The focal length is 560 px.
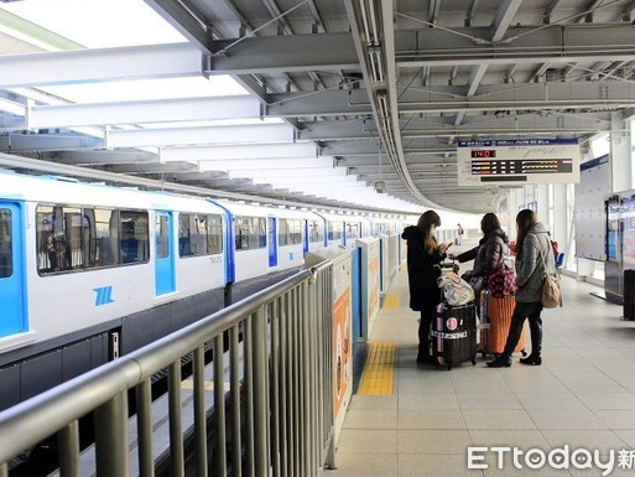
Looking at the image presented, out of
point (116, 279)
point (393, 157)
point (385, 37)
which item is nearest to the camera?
point (385, 37)

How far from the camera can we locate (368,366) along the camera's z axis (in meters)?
6.45

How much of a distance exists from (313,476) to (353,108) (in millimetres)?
6727

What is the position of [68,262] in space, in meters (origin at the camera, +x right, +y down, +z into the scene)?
(-2.78, 0.26, 6.26)

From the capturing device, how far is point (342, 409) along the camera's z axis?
4.33 m

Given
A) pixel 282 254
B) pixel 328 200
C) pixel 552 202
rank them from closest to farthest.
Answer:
pixel 282 254
pixel 552 202
pixel 328 200

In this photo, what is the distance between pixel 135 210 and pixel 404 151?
315 inches

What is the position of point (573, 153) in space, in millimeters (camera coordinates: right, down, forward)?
(5286, -1762, 11441)

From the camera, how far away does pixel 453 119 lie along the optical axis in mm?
11901

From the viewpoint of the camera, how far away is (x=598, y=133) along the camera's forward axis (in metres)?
13.1

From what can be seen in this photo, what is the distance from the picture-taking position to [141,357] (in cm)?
124

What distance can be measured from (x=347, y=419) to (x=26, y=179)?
13.7 feet

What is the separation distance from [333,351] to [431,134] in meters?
8.80

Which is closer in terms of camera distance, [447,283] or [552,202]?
[447,283]

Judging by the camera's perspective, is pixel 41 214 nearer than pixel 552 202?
Yes

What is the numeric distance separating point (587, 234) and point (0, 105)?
39.6 feet

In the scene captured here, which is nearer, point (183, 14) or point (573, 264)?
point (183, 14)

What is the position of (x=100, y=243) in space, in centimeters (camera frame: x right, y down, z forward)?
(-269, 6, 694)

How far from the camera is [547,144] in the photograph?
1148cm

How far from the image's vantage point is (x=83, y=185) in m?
6.93

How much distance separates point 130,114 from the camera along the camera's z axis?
969 cm

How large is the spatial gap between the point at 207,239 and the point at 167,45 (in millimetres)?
4446

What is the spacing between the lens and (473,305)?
6108 millimetres
